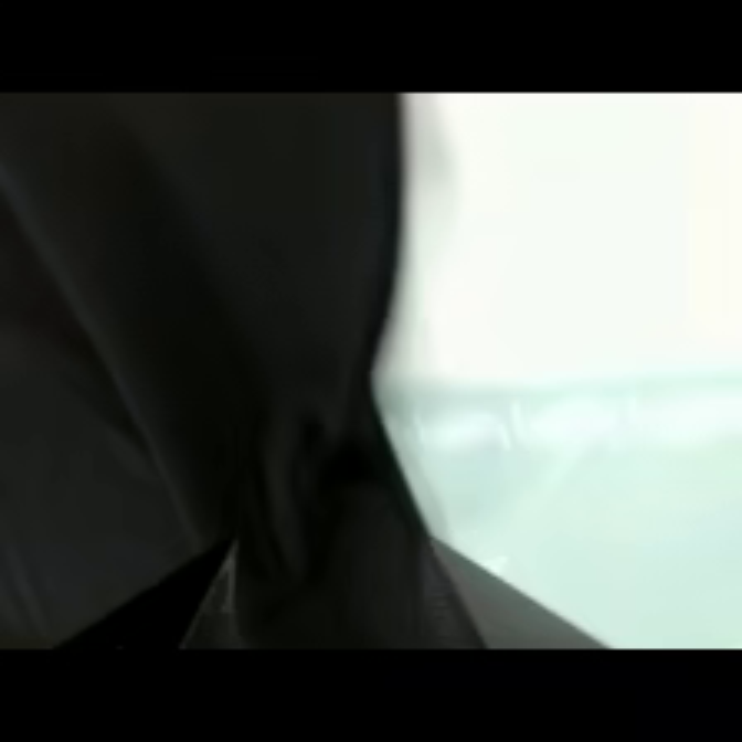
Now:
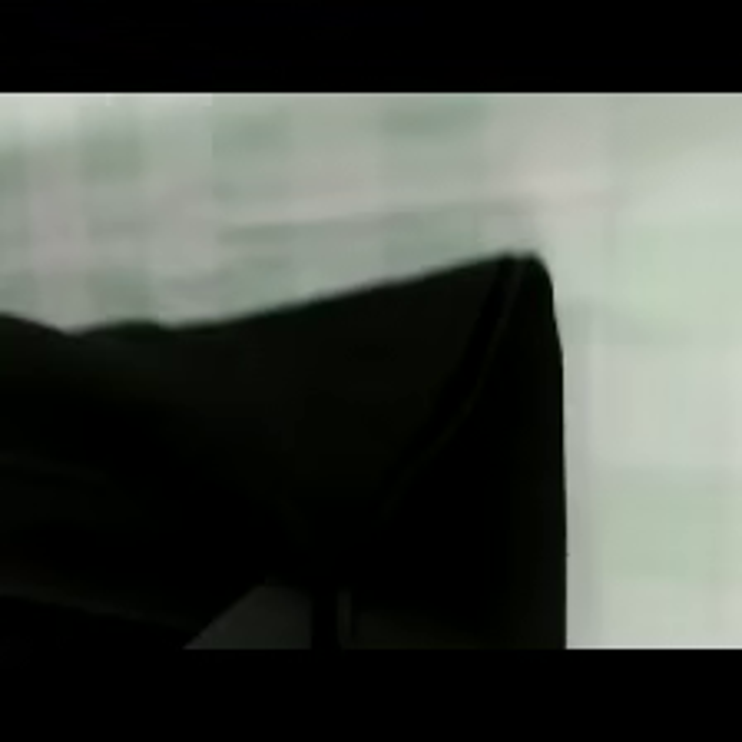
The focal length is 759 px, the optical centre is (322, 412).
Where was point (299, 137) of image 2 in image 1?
out of view
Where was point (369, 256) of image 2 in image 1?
out of view
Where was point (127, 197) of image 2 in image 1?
out of view
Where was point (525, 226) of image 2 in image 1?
out of view
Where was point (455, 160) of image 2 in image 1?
out of view
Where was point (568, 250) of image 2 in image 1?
out of view
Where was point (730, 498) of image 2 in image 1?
out of view
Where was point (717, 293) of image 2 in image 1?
out of view
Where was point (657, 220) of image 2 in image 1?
out of view
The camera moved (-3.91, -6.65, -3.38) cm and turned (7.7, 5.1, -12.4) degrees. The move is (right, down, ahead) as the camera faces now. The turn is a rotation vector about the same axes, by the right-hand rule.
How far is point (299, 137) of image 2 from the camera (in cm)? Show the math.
Same point in image 1: out of view, so can't triangulate
Estimated depth ≈ 29.9 cm
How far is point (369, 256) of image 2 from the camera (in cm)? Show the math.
Same point in image 1: out of view, so can't triangulate
Estimated depth ≈ 29.1 cm
